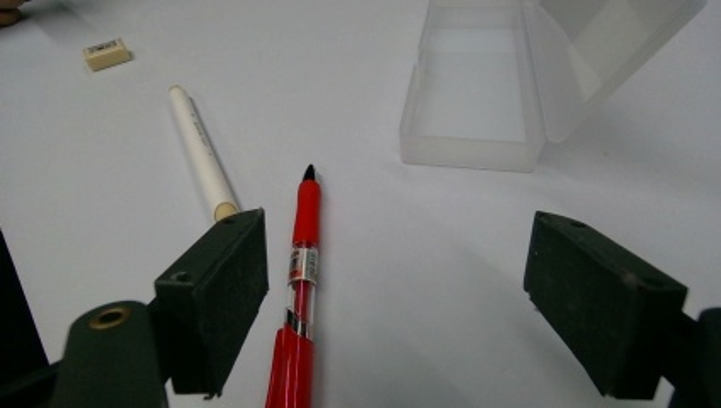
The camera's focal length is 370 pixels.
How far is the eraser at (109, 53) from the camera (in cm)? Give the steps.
Physical size ≈ 3.1 cm
Opposite edges: (87, 61), (124, 49)
Apparent size = √((124 − 87)² + (61 − 49)²) = 39 px
Distance = focal length × physical size / apparent size = 370 × 3.1 / 39 = 29.4 cm
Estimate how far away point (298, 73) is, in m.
0.280
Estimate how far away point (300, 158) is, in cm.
21.2
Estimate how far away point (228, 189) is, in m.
0.191
